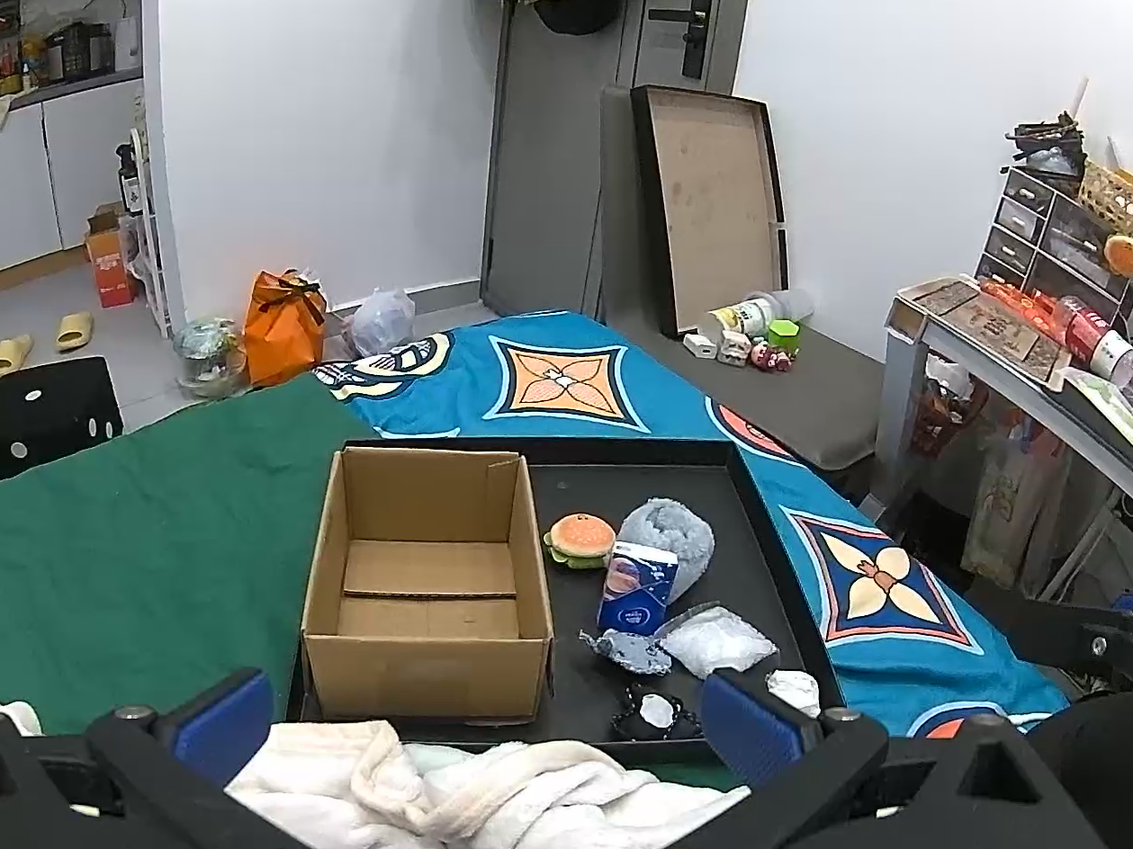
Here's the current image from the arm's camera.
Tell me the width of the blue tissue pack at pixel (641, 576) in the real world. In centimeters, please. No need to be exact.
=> 5 cm
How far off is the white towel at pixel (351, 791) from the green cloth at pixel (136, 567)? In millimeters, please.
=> 334 mm
